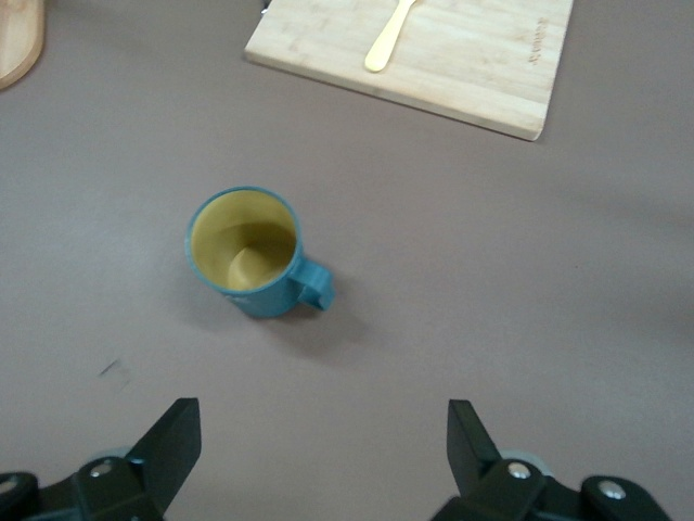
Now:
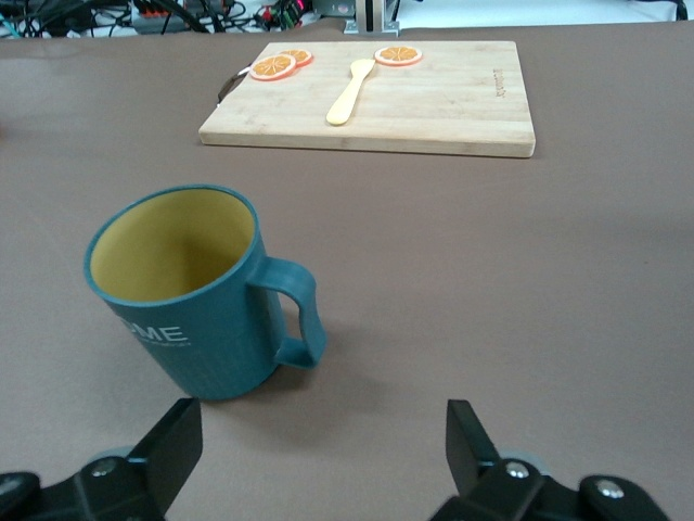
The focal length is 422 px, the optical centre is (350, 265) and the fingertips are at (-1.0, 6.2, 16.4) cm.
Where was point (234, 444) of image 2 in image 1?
[267, 347]
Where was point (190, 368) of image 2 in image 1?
[246, 306]
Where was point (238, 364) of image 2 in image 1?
[274, 306]
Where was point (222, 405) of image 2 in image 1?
[262, 320]
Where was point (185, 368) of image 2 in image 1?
[243, 307]
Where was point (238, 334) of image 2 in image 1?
[278, 298]
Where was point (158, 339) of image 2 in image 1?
[231, 299]
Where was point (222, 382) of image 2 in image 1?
[263, 310]
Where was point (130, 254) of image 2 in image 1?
[212, 238]
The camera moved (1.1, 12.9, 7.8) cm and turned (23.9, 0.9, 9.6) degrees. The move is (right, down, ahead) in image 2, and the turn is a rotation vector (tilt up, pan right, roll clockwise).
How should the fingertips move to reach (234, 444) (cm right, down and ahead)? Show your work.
Same point in image 1: (267, 347)
Lens distortion: small
Corrected for the turn = (267, 347) rotated by (-23.9, -0.9, -9.6) degrees = (277, 577)
Disparity in y = 577 - 444 = 133 px
Pixels from centre = 577 - 265 = 312 px
Depth = (focal length × move down - pixels from centre × move ahead) / disparity = (422 × 12.9 - 312 × 7.8) / 133 = (5443.8 - 2433.6) / 133 = 3010.2 / 133 = 22.6 cm
Right of the camera = (x - centre x) × depth / focal length = (234 - 350) × 22.6 / 422 = -6.2 cm
Down from the camera = (y - centre y) × depth / focal length = (444 - 265) × 22.6 / 422 = 9.6 cm
From the fingertips = (right, down, depth) - fingertips = (-6.2, 9.6, 22.6) - (-1.0, 6.2, 16.4) = (-5.2, 3.4, 6.2) cm
Between the fingers? no
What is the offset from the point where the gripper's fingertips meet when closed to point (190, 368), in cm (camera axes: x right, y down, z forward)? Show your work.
Same point in image 1: (246, 306)
Lens distortion: small
Corrected for the turn = (246, 306) rotated by (-23.9, -0.9, -9.6) degrees = (248, 525)
Disparity in y = 525 - 368 = 157 px
Pixels from centre = 525 - 265 = 260 px
Depth = (focal length × move down - pixels from centre × move ahead) / disparity = (422 × 12.9 - 260 × 7.8) / 157 = (5443.8 - 2028) / 157 = 3415.8 / 157 = 21.8 cm
Right of the camera = (x - centre x) × depth / focal length = (190 - 350) × 21.8 / 422 = -8.3 cm
Down from the camera = (y - centre y) × depth / focal length = (368 - 265) × 21.8 / 422 = 5.3 cm
From the fingertips = (right, down, depth) - fingertips = (-8.3, 5.3, 21.8) - (-1.0, 6.2, 16.4) = (-7.3, -0.9, 5.4) cm
Between the fingers? no
